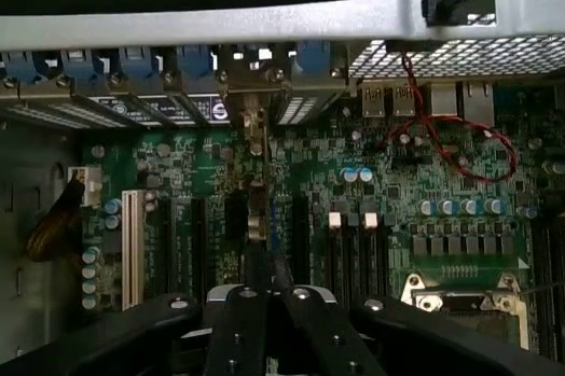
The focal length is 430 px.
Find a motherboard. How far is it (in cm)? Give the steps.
Pixel: (373, 217)
Edge pixels: (84, 217), (555, 221)
Size in the image = √((555 − 84)² + (221 − 217)²) = 471 px
Physical size ≈ 28.5 cm
Depth = focal length × physical size ÷ size in the image = 430 × 28.5 ÷ 471 = 26.0 cm
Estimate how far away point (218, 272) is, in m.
0.259
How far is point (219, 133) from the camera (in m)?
0.267
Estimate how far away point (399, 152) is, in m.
0.258
